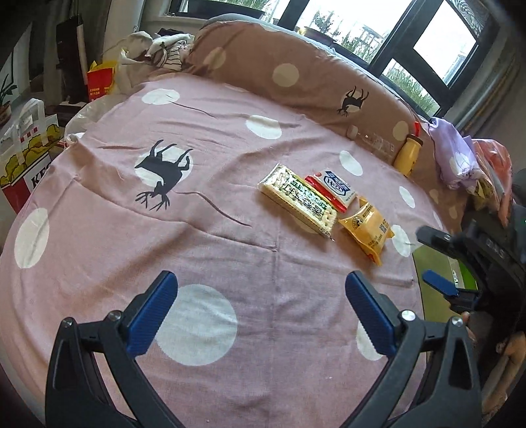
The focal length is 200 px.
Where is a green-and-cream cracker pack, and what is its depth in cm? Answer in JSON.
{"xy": [299, 200], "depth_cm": 24.8}
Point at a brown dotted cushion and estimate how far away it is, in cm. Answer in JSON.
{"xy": [295, 75], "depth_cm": 43.9}
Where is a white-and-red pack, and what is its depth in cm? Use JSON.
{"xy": [334, 188], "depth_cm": 28.1}
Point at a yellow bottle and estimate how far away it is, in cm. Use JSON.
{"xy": [407, 152], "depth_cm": 50.8}
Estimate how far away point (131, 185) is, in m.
0.18
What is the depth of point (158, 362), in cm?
10.9
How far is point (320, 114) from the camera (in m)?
0.50
